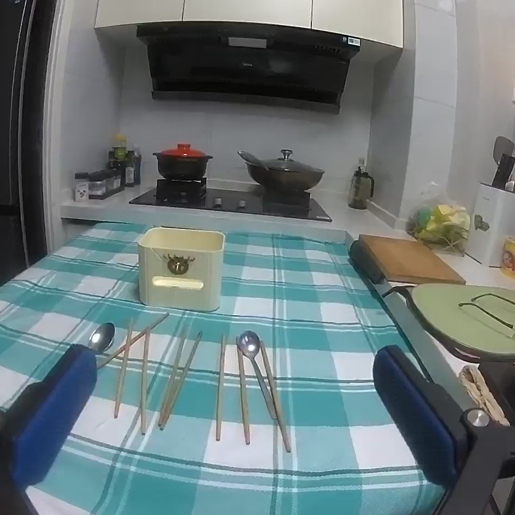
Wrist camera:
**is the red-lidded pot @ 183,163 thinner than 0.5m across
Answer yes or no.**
yes

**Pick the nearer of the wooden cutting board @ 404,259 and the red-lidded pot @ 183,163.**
the wooden cutting board

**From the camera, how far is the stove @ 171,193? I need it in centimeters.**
133.4cm

